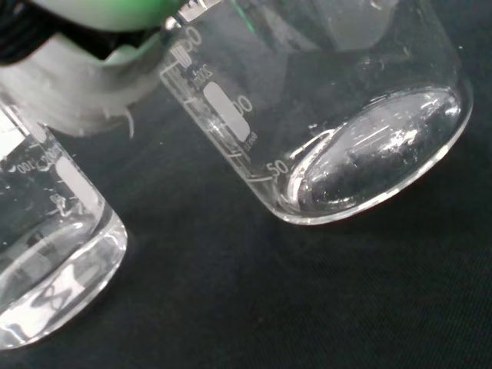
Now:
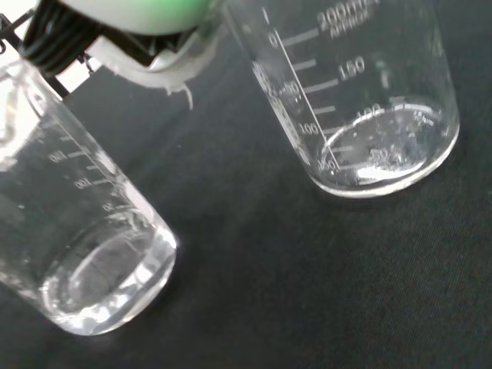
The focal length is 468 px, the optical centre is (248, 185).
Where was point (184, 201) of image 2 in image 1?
[151, 196]
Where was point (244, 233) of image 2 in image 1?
[207, 228]
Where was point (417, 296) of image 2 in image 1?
[419, 306]
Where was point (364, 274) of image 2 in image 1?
[348, 276]
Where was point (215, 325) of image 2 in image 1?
[147, 341]
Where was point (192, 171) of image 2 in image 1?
[168, 165]
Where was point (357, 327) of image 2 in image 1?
[329, 348]
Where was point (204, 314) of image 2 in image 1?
[138, 326]
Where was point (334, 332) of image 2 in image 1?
[295, 355]
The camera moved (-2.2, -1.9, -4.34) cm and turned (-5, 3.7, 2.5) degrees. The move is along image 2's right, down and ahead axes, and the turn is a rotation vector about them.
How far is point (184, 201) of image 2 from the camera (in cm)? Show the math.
Match in image 1: (151, 196)
Lens distortion: small
With the camera's turn undone = (151, 196) rotated by (5, -3.7, -2.5) degrees = (119, 160)
Shift in x = 119 - 184 = -65 px
Pixels from centre = 119 - 248 = -129 px
Depth = (focal length × move right - pixels from centre × move ahead) / shift = (468 × (-2.2) - (-129) × (-4.34)) / (-65) = (-1029.6 - 559.86) / (-65) = -1589.46 / (-65) = 24.5 cm
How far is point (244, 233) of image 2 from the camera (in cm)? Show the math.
Match in image 1: (207, 228)
Lens distortion: small
With the camera's turn undone = (207, 228) rotated by (5, -3.7, -2.5) degrees = (178, 190)
Shift in x = 178 - 244 = -66 px
Pixels from centre = 178 - 248 = -70 px
Depth = (focal length × move right - pixels from centre × move ahead) / shift = (468 × (-2.2) - (-70) × (-4.34)) / (-66) = (-1029.6 - 303.8) / (-66) = -1333.4 / (-66) = 20.2 cm
